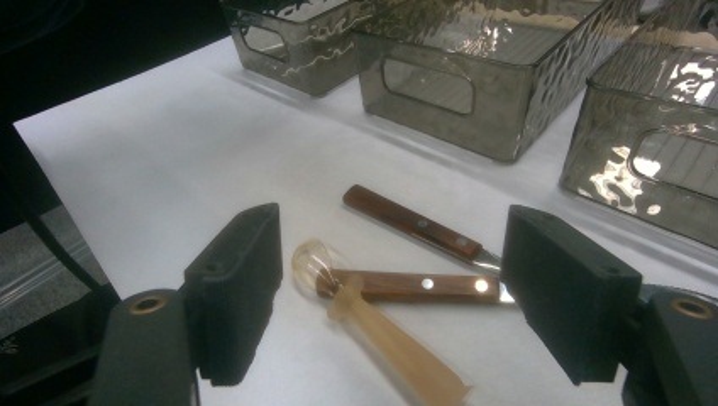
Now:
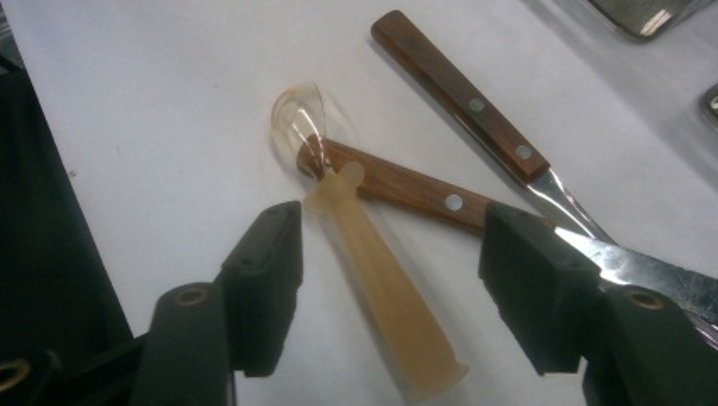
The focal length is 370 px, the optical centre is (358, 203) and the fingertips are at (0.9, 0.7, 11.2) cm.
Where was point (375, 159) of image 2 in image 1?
[367, 272]
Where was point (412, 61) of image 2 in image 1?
[374, 210]
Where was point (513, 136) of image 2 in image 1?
[452, 234]
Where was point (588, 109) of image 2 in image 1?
[495, 207]
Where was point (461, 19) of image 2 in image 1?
[397, 180]
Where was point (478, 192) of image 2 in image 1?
[441, 273]
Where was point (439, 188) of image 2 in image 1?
[415, 277]
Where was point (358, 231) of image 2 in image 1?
[370, 317]
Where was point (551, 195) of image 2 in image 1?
[490, 262]
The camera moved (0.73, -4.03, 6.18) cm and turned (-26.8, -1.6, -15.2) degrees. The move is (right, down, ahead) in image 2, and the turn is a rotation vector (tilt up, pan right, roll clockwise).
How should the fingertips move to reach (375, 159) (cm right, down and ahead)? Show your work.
Match in image 1: (367, 272)
Lens distortion: small
With the camera's turn undone = (367, 272) rotated by (26.8, 1.6, 15.2) degrees = (382, 99)
Disparity in y = 99 - 159 = -60 px
Pixels from centre = 99 - 203 = -104 px
Depth = (focal length * move down - pixels from centre * move ahead) / disparity = (370 * (-4.03) - (-104) * 6.18) / (-60) = (-1491.1 - (-642.72)) / (-60) = -848.38 / (-60) = 14.1 cm
Right of the camera = (x - centre x) * depth / focal length = (375 - 358) * 14.1 / 370 = 0.6 cm
Down from the camera = (y - centre y) * depth / focal length = (159 - 203) * 14.1 / 370 = -1.7 cm
Offset = (right, down, depth) - fingertips = (0.6, -1.7, 14.1) - (0.9, 0.7, 11.2) = (-0.3, -2.4, 2.9) cm
Between the fingers? no
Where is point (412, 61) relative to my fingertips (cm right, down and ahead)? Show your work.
Match in image 1: (374, 210)
Lens distortion: small
With the camera's turn undone = (374, 210) rotated by (26.8, 1.6, 15.2) degrees = (409, 33)
Disparity in y = 33 - 61 = -28 px
Pixels from centre = 33 - 203 = -170 px
Depth = (focal length * move down - pixels from centre * move ahead) / disparity = (370 * (-4.03) - (-170) * 6.18) / (-28) = (-1491.1 - (-1050.6)) / (-28) = -440.5 / (-28) = 15.7 cm
Right of the camera = (x - centre x) * depth / focal length = (412 - 358) * 15.7 / 370 = 2.3 cm
Down from the camera = (y - centre y) * depth / focal length = (61 - 203) * 15.7 / 370 = -6.0 cm
Offset = (right, down, depth) - fingertips = (2.3, -6.0, 15.7) - (0.9, 0.7, 11.2) = (1.4, -6.7, 4.5) cm
Between the fingers? no
